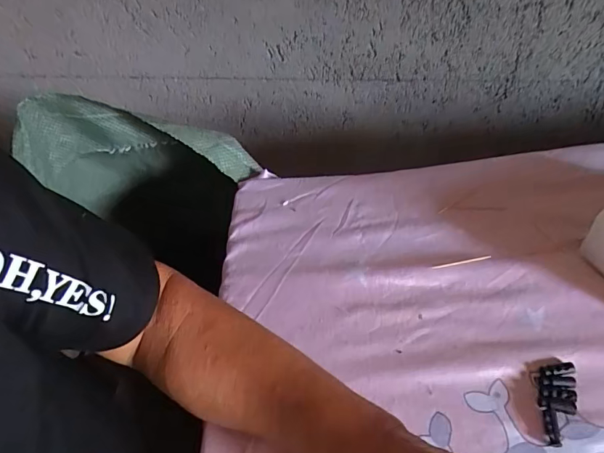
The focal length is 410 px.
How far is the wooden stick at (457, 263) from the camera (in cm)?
40.7
